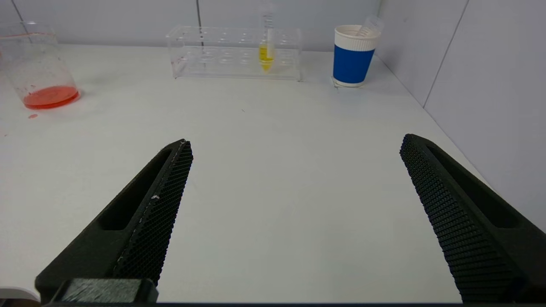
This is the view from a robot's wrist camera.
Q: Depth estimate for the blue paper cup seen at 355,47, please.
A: ~17.8in
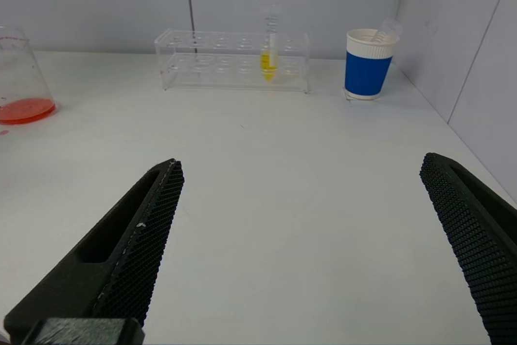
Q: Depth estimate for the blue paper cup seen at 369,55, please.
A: ~17.9in
